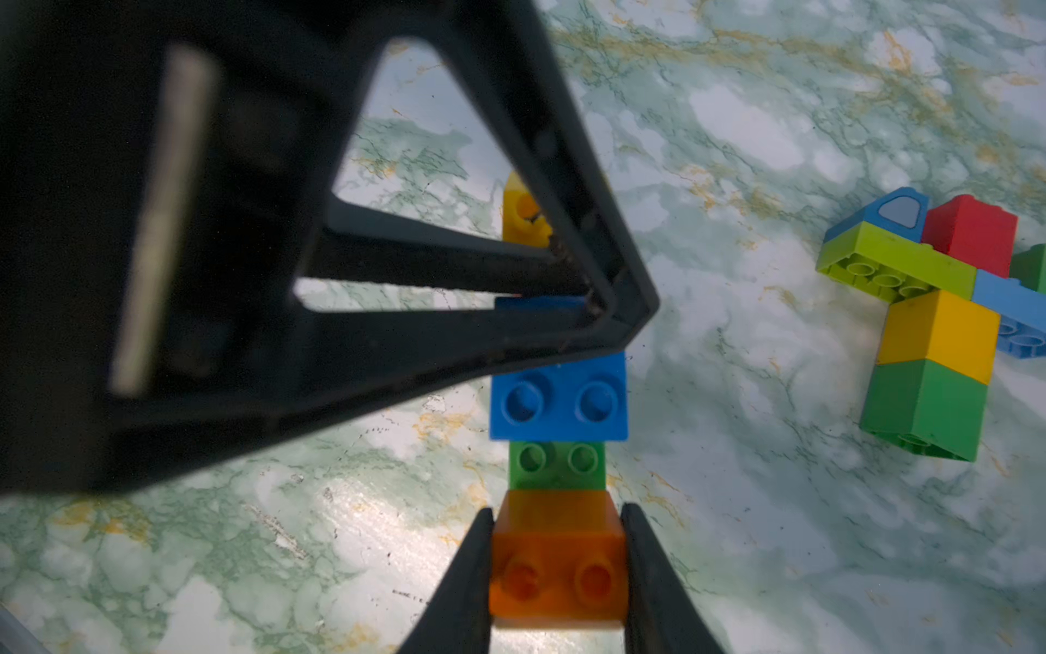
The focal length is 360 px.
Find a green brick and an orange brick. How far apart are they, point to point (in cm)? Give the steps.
Green brick: at (558, 466), depth ~ 9.8 cm
Orange brick: at (558, 567), depth ~ 8.0 cm
Offset in the image plane ~ 1.3 cm
Depth offset = 9.8 - 8.0 = 1.8 cm
Total distance = sqrt(offset in the image plane**2 + depth offset**2) = sqrt(1.3**2 + 1.8**2) = 2.2 cm
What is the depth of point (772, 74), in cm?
26.6
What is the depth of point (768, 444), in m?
0.209
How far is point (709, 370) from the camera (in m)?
0.218
